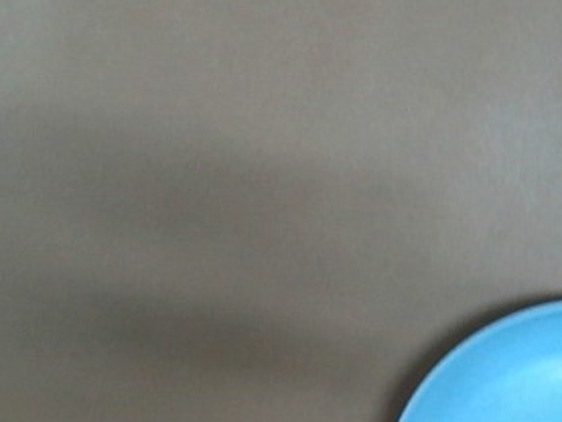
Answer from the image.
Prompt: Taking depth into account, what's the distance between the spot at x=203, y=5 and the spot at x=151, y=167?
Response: 81 millimetres.

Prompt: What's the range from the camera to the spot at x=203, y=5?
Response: 393 millimetres.

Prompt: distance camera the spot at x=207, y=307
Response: 399 millimetres.

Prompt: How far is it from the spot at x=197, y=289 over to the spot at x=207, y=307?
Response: 10 millimetres.

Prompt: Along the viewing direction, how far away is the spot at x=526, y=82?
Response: 374 millimetres.

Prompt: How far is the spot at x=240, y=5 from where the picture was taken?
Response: 391 millimetres.

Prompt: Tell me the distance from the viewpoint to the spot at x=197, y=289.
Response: 400 millimetres.

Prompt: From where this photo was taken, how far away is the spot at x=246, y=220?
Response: 395 millimetres.

